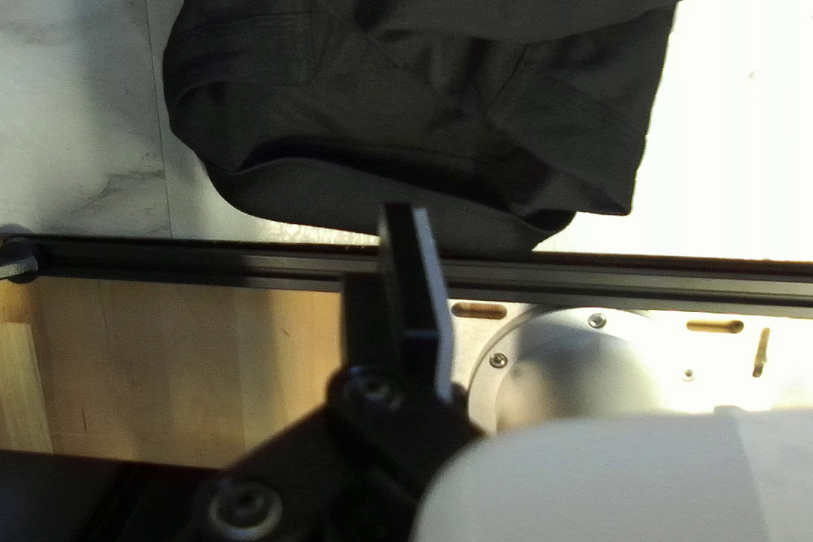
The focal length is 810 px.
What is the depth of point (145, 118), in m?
0.432
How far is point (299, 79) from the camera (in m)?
0.375
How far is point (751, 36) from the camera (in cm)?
36.6
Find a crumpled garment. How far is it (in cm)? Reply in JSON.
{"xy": [445, 11], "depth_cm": 33.9}
